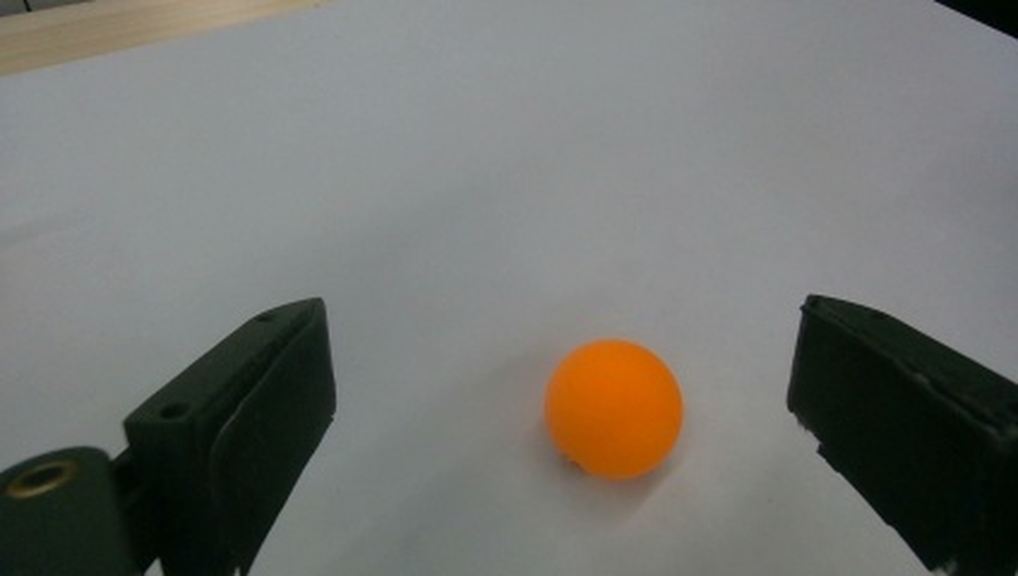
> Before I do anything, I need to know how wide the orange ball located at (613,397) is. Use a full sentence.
The true width of the orange ball located at (613,397) is 0.038 m.
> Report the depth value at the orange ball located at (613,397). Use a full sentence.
The estimated depth of the orange ball located at (613,397) from the camera is 0.140 m.
